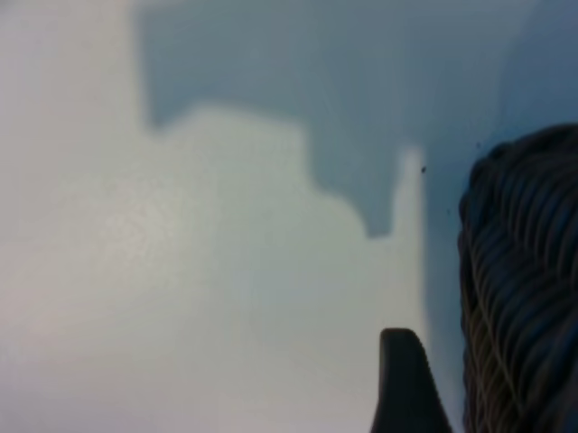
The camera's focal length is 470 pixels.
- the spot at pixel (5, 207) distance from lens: 14.1 centimetres
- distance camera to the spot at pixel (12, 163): 13.6 centimetres
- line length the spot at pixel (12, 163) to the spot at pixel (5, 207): 1.5 centimetres
